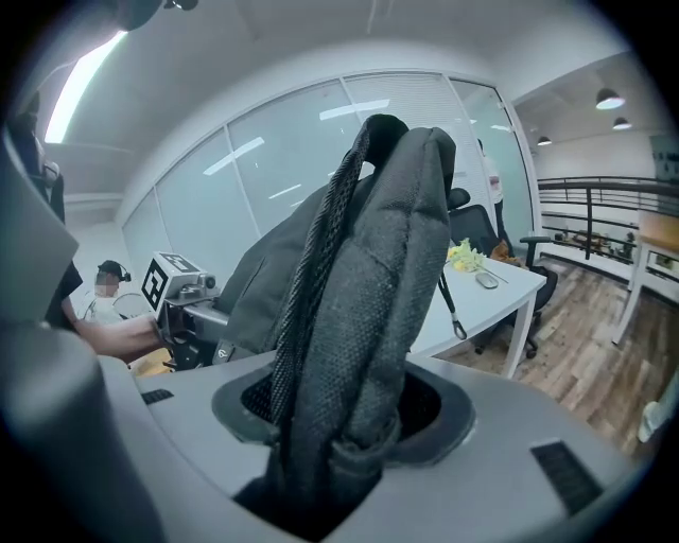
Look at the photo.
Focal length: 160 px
nearer of the point at (225,270) and the point at (273,175)	point at (273,175)
the point at (463,220) camera distance (centimetres)	105
proximity winner the point at (271,143) vs the point at (222,230)	point at (271,143)
the point at (323,136) depth value (centimetres)	105
